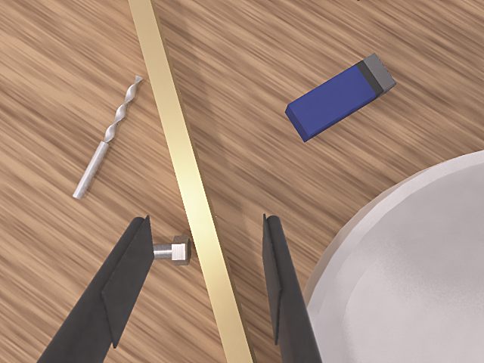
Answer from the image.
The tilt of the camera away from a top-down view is 7 deg.
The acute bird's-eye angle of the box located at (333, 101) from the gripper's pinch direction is 31 deg.
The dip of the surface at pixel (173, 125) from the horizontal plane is 0 deg.
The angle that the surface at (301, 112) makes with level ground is 1 deg.
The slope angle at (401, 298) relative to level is 0 deg.
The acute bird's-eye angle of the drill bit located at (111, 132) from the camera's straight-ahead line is 25 deg.
